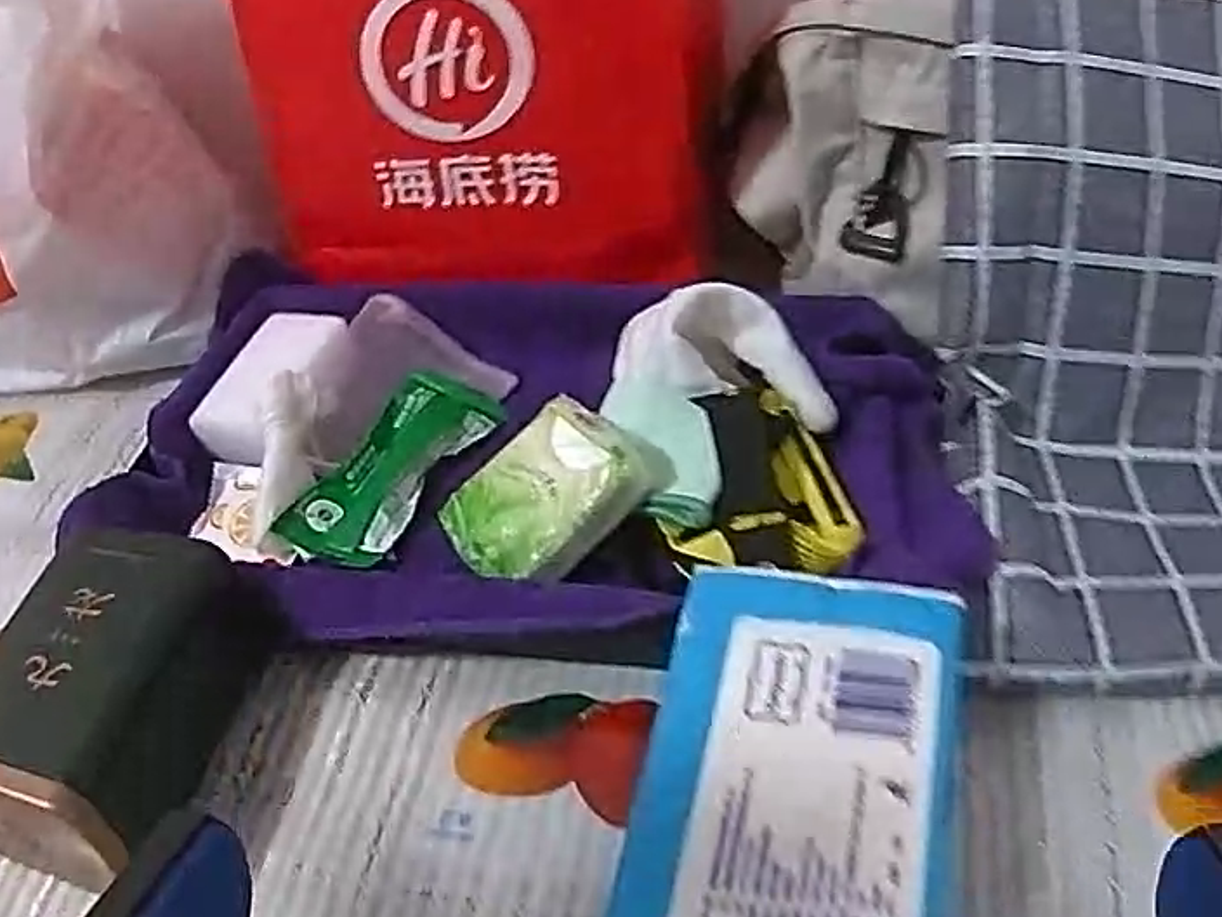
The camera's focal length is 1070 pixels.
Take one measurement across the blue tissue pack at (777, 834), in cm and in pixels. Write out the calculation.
Physical size ≈ 8.8 cm
Endpoints: (632, 813), (953, 861)
Size in the image = sqrt((953 - 632)^2 + (861 - 813)^2) = 325 px
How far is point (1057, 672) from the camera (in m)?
0.362
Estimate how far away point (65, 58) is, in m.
0.412
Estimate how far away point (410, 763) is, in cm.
36.4
